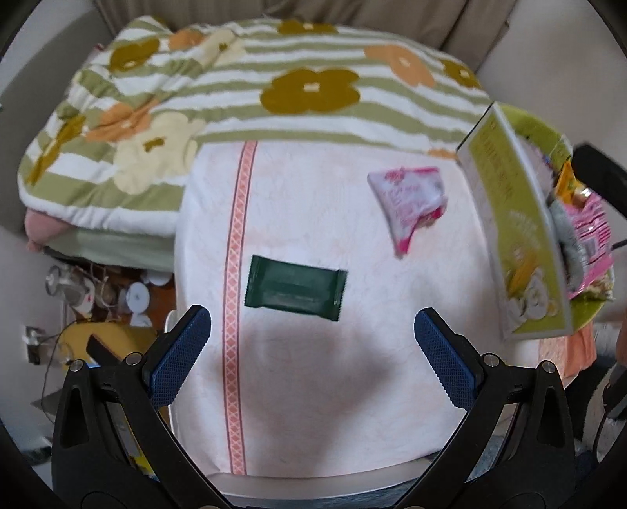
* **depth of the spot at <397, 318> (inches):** 9.7
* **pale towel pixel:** <314, 392>
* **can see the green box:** Y.
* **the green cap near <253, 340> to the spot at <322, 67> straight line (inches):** Can't see any green cap.
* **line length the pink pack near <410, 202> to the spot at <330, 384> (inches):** 8.4
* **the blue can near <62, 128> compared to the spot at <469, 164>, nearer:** No blue can in this image.
